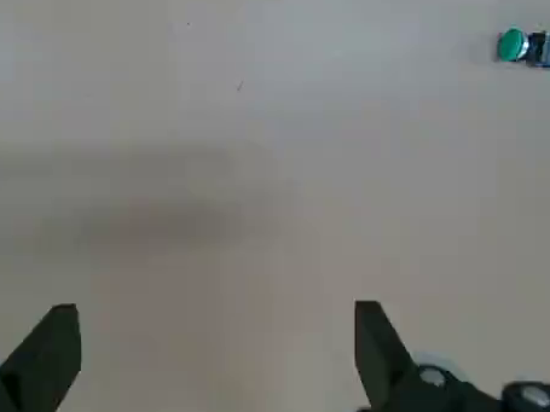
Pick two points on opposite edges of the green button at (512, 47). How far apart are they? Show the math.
Real size ~ 3.7 cm
Opposite edges: (512, 29), (512, 61)
Size in the image = 61 - 29 = 32 px
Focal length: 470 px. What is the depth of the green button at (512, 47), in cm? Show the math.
Depth = focal length * real size / size in the image = 470 * 3.7 / 32 = 54.3 cm
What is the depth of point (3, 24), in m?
0.577
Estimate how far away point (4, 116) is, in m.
0.593
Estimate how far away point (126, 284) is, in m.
0.618
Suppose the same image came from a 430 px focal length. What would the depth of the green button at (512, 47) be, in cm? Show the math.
Depth = focal length * real size / size in the image = 430 * 3.7 / 32 = 49.7 cm
